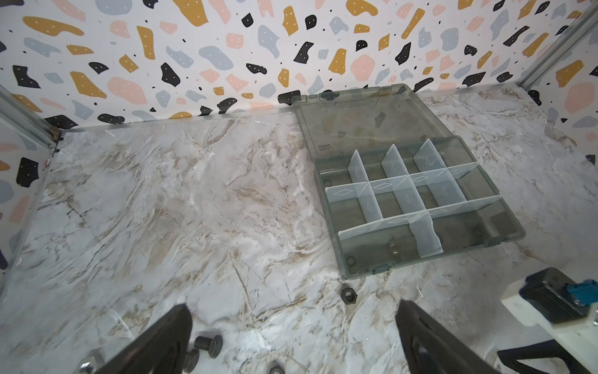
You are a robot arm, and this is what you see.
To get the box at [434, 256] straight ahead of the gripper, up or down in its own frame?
Down
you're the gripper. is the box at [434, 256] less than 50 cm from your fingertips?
Yes
